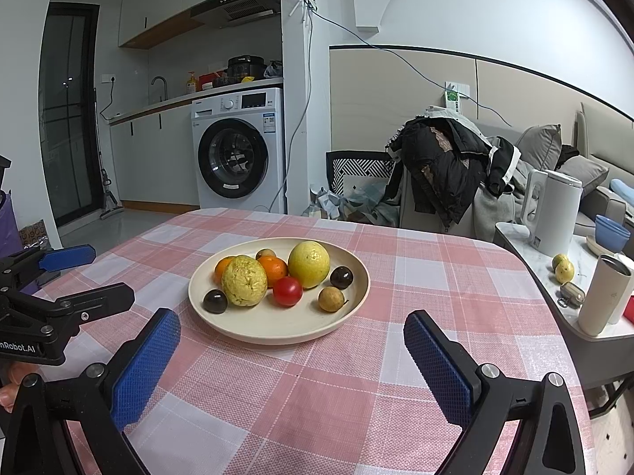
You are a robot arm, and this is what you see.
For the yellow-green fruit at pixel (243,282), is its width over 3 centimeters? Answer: yes
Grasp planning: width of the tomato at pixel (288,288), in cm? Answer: That'd be about 2.9 centimeters.
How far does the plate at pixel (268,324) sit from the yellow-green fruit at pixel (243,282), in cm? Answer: 4.7 centimeters
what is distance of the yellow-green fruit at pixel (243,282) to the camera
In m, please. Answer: 0.258 meters or so.
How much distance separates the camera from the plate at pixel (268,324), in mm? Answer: Maybe 250 millimeters.
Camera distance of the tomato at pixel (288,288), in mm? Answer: 265 millimeters.
